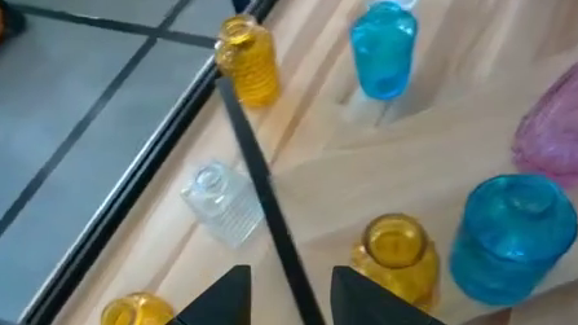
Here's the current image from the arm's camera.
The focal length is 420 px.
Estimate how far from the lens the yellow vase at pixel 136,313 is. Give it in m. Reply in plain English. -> The yellow vase at pixel 136,313 lies at roughly 0.335 meters from the camera.
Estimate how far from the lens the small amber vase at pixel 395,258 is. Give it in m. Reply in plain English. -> The small amber vase at pixel 395,258 lies at roughly 0.240 meters from the camera.
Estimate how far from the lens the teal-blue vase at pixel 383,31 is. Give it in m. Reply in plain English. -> The teal-blue vase at pixel 383,31 lies at roughly 0.425 meters from the camera.
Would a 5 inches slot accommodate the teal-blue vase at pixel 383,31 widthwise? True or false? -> True.
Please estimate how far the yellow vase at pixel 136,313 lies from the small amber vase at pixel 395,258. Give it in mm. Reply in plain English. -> The direct distance between the yellow vase at pixel 136,313 and the small amber vase at pixel 395,258 works out to 208 millimeters.
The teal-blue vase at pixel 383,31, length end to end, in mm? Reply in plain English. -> The true length of the teal-blue vase at pixel 383,31, not its pixel size, is 103 millimeters.
